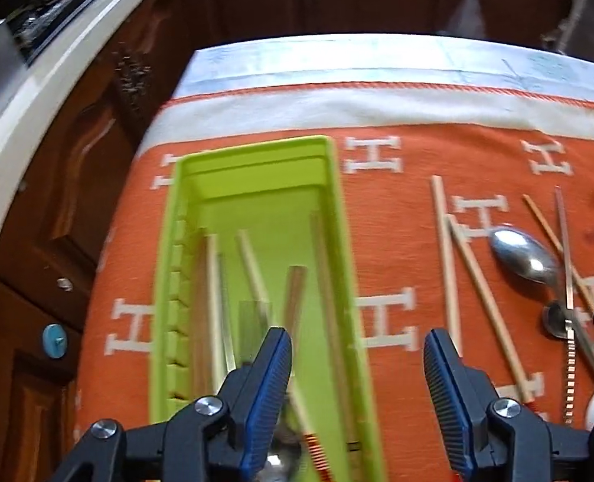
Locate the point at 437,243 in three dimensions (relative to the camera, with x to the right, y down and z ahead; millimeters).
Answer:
(104, 2, 254)

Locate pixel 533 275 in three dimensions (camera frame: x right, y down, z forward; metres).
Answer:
(0.166, 0.024, 0.217)

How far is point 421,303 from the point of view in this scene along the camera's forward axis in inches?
9.16

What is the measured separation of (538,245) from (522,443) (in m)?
0.218

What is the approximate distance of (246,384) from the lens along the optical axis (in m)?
0.093

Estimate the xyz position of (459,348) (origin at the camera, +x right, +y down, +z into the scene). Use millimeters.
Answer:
(103, 70, 211)

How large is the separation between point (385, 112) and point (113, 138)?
1.342 feet

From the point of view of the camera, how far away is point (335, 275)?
244 mm

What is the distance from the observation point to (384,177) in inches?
11.52

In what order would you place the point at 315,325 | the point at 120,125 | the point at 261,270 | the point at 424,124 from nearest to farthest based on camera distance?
the point at 315,325
the point at 261,270
the point at 424,124
the point at 120,125

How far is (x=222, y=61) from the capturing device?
43.7cm

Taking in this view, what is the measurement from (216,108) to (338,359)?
285mm

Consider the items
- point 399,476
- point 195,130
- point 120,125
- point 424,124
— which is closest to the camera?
point 399,476

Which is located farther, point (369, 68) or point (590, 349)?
point (369, 68)

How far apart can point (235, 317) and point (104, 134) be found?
1.313 ft

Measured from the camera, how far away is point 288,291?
248 millimetres

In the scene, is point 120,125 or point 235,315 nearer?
point 235,315

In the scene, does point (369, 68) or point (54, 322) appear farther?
point (369, 68)

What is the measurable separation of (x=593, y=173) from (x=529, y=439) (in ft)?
1.136

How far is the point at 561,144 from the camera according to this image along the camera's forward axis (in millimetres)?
295

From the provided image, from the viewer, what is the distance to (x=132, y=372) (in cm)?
22.8

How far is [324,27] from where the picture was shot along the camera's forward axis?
2.833 feet

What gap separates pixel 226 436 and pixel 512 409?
0.068 metres
